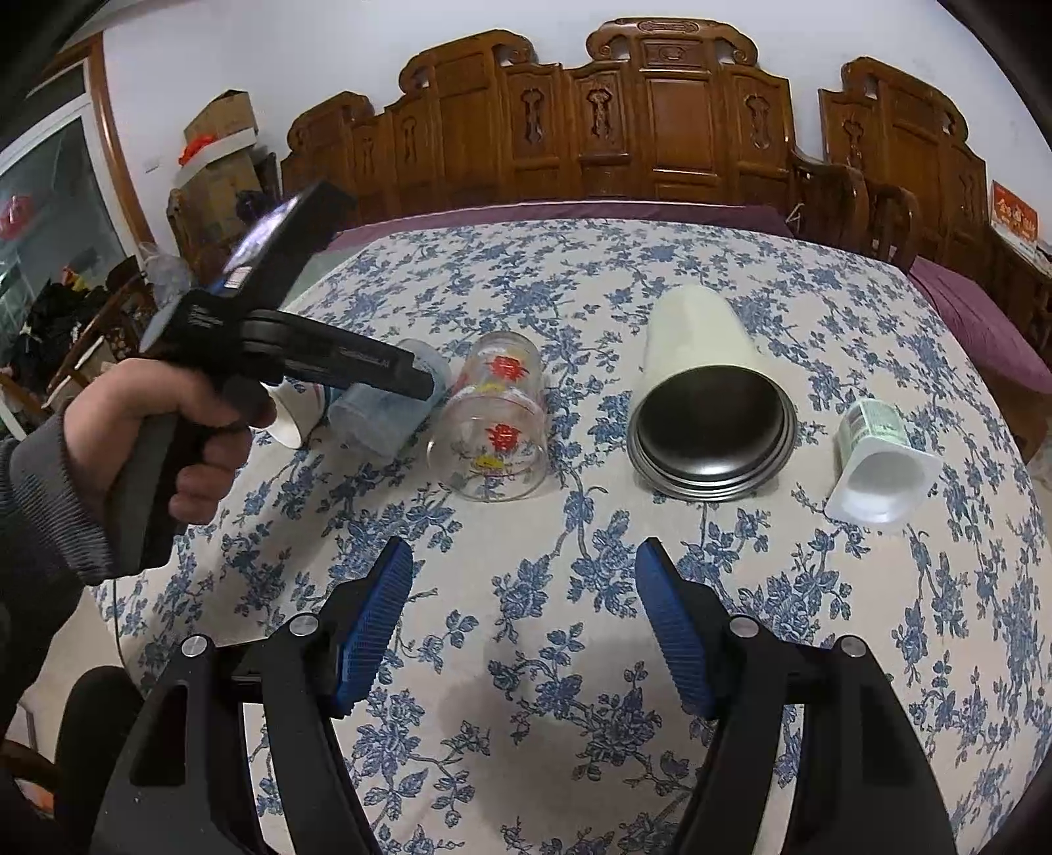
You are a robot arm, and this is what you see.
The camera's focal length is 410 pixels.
the translucent plastic cup @ (487, 449) end-to-end length	10.8 cm
